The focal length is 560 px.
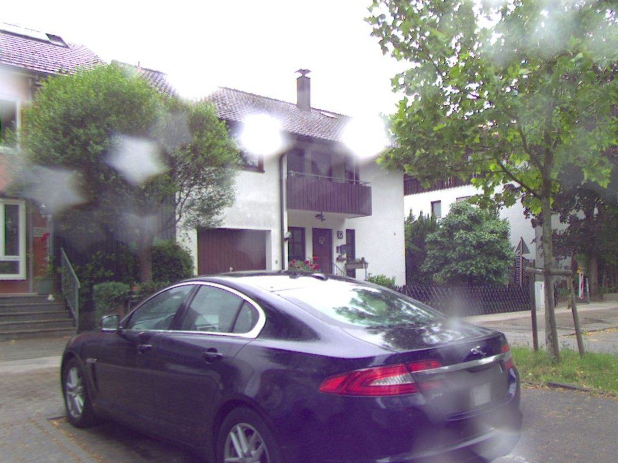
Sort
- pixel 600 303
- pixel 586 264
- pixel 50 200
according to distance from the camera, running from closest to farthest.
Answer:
pixel 50 200 → pixel 600 303 → pixel 586 264

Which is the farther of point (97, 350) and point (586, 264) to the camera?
point (586, 264)

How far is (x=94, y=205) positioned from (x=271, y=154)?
6992 mm

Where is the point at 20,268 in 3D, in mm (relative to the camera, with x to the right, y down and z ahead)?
(-7628, 958, 15285)

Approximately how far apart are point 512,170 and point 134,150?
708 cm

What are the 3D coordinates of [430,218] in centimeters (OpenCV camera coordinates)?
(680, -69, 3118)

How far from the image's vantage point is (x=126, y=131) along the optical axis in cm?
1134

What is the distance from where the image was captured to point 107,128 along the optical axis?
11.0 meters

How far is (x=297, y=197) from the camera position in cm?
1804

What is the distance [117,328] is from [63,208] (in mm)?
8274

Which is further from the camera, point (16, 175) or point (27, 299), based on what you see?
point (27, 299)

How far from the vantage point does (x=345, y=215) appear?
2061cm

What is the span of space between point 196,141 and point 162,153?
2.38 feet

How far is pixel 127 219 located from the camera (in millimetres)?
12908

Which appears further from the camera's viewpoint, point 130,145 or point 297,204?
point 297,204

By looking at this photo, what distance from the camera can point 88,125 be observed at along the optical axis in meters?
10.7

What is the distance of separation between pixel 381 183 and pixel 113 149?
13287 mm

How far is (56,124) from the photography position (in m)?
10.9

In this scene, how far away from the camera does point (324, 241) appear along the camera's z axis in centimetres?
2051

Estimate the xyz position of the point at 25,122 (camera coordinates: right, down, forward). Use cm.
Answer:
(-521, -192, 1077)

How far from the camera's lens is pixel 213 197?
43.5ft

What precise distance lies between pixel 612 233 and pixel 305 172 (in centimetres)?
1448

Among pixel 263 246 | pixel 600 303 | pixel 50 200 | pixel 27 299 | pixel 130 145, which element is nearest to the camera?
pixel 50 200
